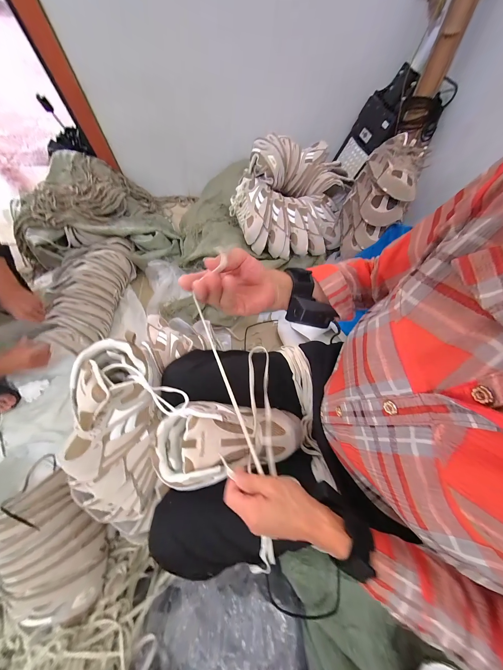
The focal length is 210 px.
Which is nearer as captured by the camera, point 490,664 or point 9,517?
point 490,664

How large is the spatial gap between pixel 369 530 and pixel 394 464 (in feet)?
0.487

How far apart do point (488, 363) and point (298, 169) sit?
88.5 cm

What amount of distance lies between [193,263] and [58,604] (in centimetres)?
97.7

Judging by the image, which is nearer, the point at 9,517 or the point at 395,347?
the point at 395,347

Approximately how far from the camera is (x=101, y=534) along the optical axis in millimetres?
561

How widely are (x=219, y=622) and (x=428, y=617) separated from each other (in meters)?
0.498

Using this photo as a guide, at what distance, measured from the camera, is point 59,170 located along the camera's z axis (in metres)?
0.999

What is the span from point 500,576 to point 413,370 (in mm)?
130

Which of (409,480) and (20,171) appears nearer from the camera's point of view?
(409,480)

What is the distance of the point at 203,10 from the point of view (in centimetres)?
63.0

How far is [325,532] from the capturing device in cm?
23.3

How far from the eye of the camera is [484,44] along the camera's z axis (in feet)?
2.377

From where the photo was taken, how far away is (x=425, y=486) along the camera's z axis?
0.542 feet

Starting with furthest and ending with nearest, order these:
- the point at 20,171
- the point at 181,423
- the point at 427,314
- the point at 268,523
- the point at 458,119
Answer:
the point at 20,171, the point at 458,119, the point at 181,423, the point at 268,523, the point at 427,314

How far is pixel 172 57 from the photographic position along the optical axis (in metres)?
0.864

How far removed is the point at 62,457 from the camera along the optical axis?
14.01 inches

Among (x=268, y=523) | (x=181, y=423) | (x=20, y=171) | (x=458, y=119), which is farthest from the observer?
(x=20, y=171)

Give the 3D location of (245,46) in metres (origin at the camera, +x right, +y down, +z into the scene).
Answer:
(-0.020, -0.966, 0.715)

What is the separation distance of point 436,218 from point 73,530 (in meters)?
0.924

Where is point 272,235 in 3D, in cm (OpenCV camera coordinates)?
(7.1, -34.1, 73.5)

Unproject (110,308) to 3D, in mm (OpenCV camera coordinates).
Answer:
(-555, -104, 844)

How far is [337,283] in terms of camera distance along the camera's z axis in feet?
1.011
